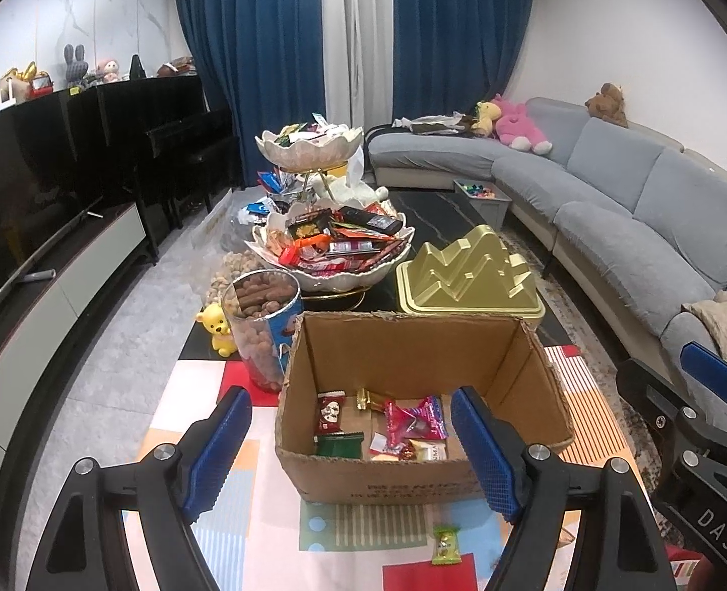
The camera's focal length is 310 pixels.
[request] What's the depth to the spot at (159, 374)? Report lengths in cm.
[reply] That's 87.2 cm.
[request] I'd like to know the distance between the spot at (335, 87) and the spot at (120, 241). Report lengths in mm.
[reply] That's roughly 1854 mm.
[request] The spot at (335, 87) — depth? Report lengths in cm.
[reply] I'd estimate 199.1 cm.
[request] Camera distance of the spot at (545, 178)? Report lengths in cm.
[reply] 125.0 cm or so.
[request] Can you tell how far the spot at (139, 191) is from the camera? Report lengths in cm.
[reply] About 122.9 cm from the camera.
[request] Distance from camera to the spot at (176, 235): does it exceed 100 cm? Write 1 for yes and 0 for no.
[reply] 1
